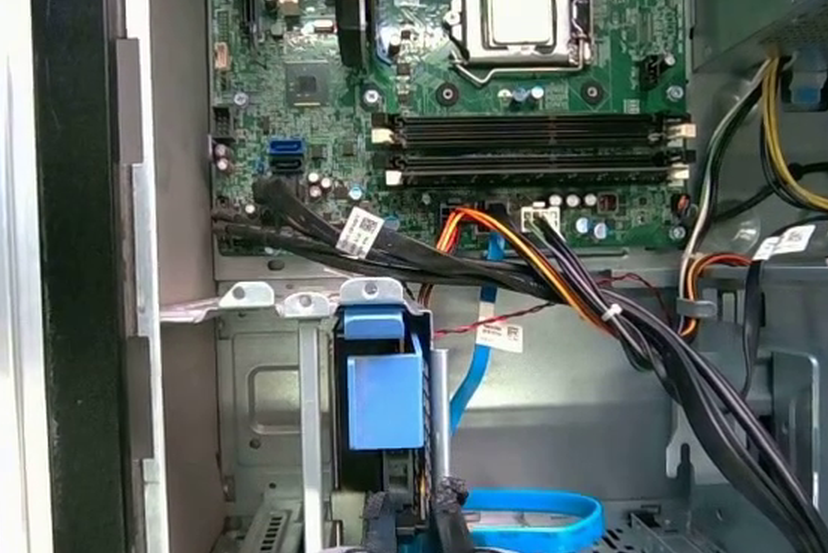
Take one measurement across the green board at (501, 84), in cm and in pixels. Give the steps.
Actual span ≈ 24.2 cm
Opposite edges: (213, 84), (685, 84)
Apparent span = 685 - 213 = 472 px
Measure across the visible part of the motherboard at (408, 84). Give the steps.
Actual span ≈ 24.2 cm
Opposite edges: (213, 84), (685, 84)
Apparent span = 685 - 213 = 472 px
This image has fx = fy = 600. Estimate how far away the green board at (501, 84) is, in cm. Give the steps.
Depth = focal length × actual span / apparent span = 600 × 24.2 / 472 = 30.8 cm
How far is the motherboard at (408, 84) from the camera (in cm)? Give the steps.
Depth = focal length × actual span / apparent span = 600 × 24.2 / 472 = 30.8 cm
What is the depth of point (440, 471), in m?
0.175
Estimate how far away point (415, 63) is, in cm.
30.0
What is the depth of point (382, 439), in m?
0.165
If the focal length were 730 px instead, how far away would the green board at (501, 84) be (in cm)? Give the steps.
Depth = focal length × actual span / apparent span = 730 × 24.2 / 472 = 37.4 cm
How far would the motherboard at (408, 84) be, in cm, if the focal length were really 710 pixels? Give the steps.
Depth = focal length × actual span / apparent span = 710 × 24.2 / 472 = 36.4 cm
